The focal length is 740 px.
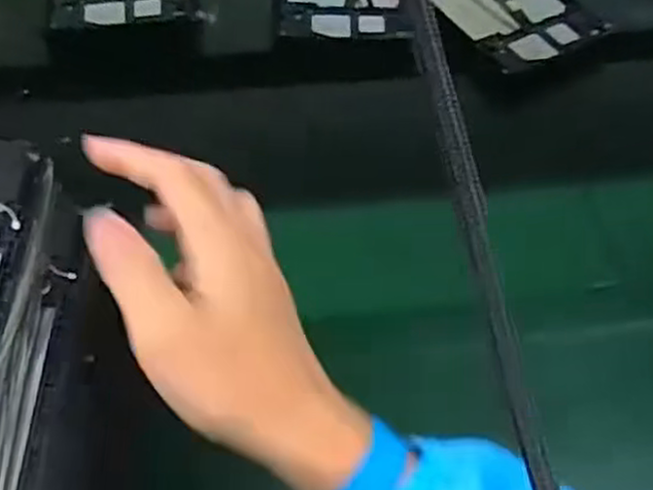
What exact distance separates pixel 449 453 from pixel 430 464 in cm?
1.3

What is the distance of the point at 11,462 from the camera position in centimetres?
30.2

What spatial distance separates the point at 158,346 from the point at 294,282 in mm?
408

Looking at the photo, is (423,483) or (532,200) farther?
(532,200)

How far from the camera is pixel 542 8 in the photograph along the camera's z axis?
83.3 centimetres

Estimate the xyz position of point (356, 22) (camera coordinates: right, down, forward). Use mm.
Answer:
(35, -243, 837)

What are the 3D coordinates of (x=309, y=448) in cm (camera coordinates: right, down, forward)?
(-0.7, 8.6, 30.9)

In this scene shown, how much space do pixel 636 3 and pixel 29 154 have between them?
1.242 metres

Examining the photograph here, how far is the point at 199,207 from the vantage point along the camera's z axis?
0.338 m

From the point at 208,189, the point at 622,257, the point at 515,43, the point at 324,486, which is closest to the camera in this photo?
the point at 324,486

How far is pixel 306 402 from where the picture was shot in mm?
314

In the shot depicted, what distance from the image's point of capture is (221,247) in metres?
0.328

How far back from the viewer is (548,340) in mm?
611

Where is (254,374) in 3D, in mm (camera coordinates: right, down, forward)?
(-30, 54, 309)

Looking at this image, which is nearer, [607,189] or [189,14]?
[607,189]

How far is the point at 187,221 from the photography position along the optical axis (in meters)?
0.335

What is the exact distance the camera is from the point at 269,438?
0.307 metres

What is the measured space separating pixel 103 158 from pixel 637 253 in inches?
17.22

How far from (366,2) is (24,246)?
0.609m

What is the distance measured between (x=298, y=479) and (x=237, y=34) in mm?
638

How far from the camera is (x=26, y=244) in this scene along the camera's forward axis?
0.346 m

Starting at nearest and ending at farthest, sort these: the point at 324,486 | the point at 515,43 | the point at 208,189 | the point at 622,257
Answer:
the point at 324,486, the point at 208,189, the point at 622,257, the point at 515,43

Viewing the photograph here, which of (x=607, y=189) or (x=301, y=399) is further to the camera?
(x=607, y=189)
